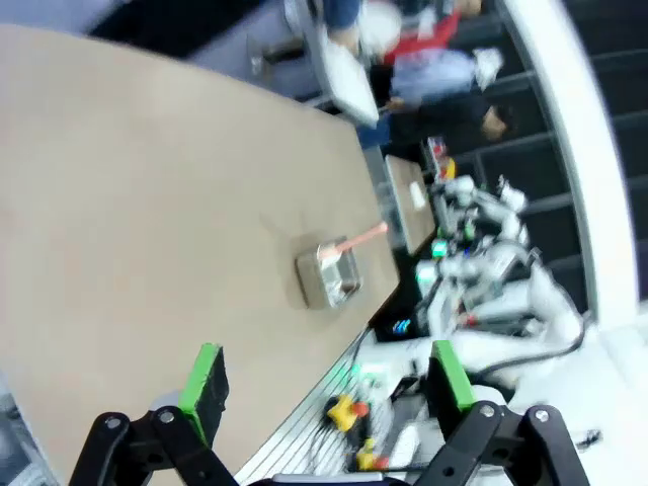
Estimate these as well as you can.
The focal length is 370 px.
In this picture, how far from the camera is pixel <556, 217>? Use a full sentence.
Answer:
From the lens, pixel <556, 217> is about 328.9 centimeters away.
Quick one: pixel <247, 106> nearer the lens than pixel <561, 238>?
Answer:
Yes.
If I'm looking through this camera, how far away is pixel <92, 204>? Use a full sentence.
Answer:
The range from the camera to pixel <92, 204> is 34.0 centimeters.
Checking: how far is pixel <42, 180> from my camera right now? Use a full sentence.
Answer:
Pixel <42, 180> is at a depth of 28.8 centimeters.
What is the true 3D distance from pixel <92, 204> to pixel <561, 238>? Use a full sentence.
Answer:
Pixel <92, 204> and pixel <561, 238> are 403.1 centimeters apart.
distance from camera to pixel <257, 101>? Use a full sentence.
Answer:
From the lens, pixel <257, 101> is about 69.6 centimeters away.
